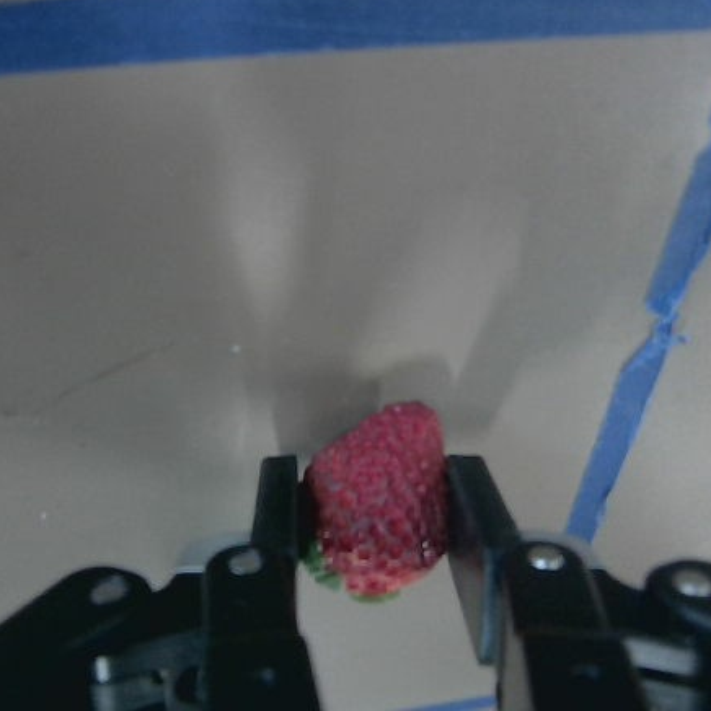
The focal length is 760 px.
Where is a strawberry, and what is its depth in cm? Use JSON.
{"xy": [377, 483], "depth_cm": 13.5}
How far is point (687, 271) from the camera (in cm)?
14.9
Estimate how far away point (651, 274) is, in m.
0.148
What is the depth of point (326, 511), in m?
0.137
